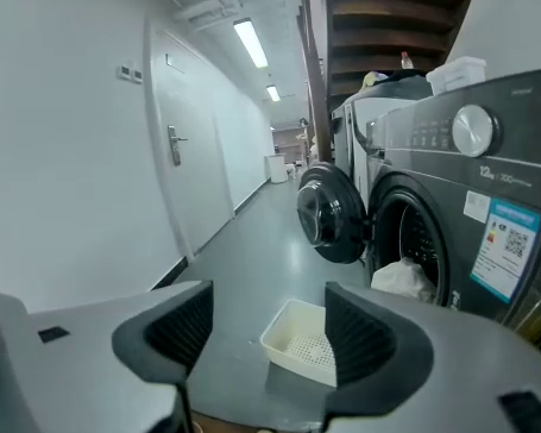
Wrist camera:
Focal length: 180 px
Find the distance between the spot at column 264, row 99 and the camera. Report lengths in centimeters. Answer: 420.1 centimeters
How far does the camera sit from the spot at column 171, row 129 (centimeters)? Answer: 126.8 centimeters
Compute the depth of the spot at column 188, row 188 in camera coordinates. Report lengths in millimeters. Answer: 1521 millimeters
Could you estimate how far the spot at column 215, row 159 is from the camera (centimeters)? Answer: 202.8 centimeters
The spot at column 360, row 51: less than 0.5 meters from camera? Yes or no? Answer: No
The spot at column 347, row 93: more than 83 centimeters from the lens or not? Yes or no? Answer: Yes
